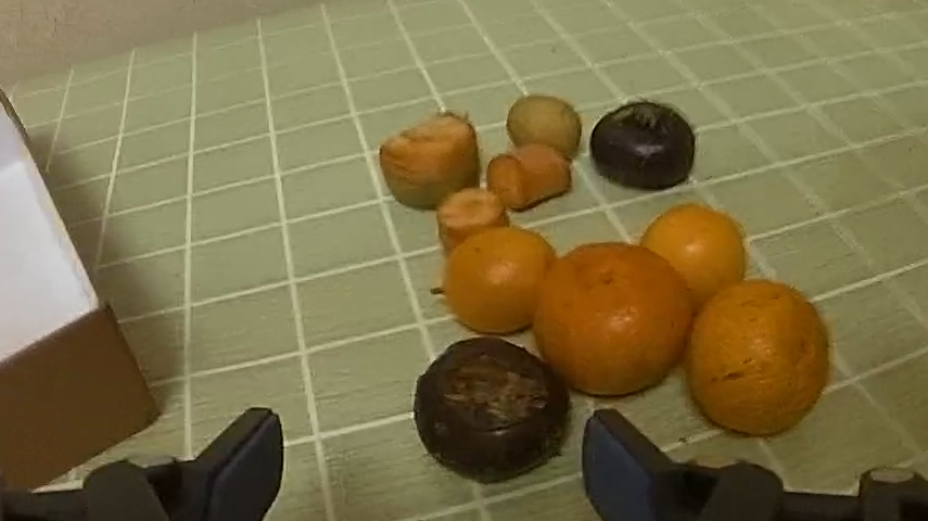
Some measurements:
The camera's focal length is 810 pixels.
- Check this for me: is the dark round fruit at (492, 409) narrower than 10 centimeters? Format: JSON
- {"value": true}
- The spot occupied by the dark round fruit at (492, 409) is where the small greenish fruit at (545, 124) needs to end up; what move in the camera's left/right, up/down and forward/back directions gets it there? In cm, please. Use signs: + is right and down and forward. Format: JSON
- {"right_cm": -2.6, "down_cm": 8.4, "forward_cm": -10.1}
